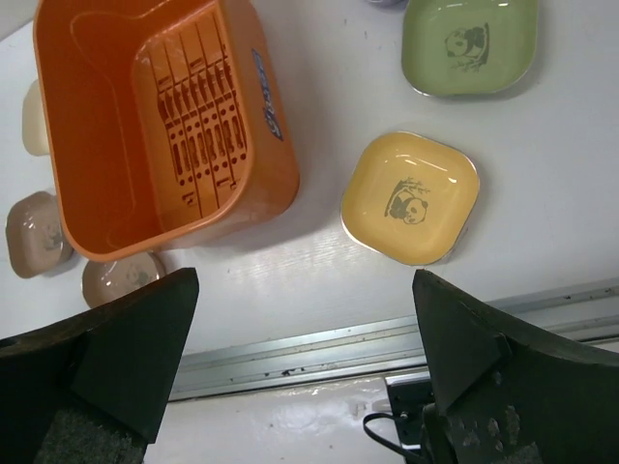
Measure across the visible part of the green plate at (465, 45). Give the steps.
Physical span ≈ 14.8 cm
Edge pixels: (402, 47), (535, 47)
Span in pixels = 535 − 402 = 133 px
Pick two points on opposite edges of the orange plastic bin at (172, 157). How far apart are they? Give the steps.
Physical span ≈ 29.4 cm
Edge pixels: (49, 134), (279, 97)
Span in pixels = √((279 − 49)² + (134 − 97)²) = 233 px
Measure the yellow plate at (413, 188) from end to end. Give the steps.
Physical span ≈ 14.9 cm
Edge pixels: (383, 253), (435, 142)
Span in pixels = √((435 − 383)² + (253 − 142)²) = 123 px
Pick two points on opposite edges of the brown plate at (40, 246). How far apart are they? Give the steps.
Physical span ≈ 13.7 cm
Edge pixels: (23, 200), (46, 271)
Span in pixels = √((46 − 23)² + (271 − 200)²) = 75 px
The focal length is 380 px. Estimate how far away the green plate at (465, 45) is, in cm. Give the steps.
Distance = focal length × physical span / span in pixels = 380 × 14.8 / 133 = 42.3 cm
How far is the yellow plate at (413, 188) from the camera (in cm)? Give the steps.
Distance = focal length × physical span / span in pixels = 380 × 14.9 / 123 = 46.0 cm
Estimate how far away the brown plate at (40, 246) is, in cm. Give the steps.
Distance = focal length × physical span / span in pixels = 380 × 13.7 / 75 = 69.4 cm
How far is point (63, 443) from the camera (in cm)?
7.5
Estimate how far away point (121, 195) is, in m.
0.539
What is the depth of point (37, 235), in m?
0.709
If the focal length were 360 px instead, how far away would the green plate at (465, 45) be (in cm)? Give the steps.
Distance = focal length × physical span / span in pixels = 360 × 14.8 / 133 = 40.1 cm
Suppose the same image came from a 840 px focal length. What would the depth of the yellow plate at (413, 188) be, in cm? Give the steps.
Distance = focal length × physical span / span in pixels = 840 × 14.9 / 123 = 101.8 cm
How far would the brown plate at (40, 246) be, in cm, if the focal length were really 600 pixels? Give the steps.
Distance = focal length × physical span / span in pixels = 600 × 13.7 / 75 = 109.6 cm
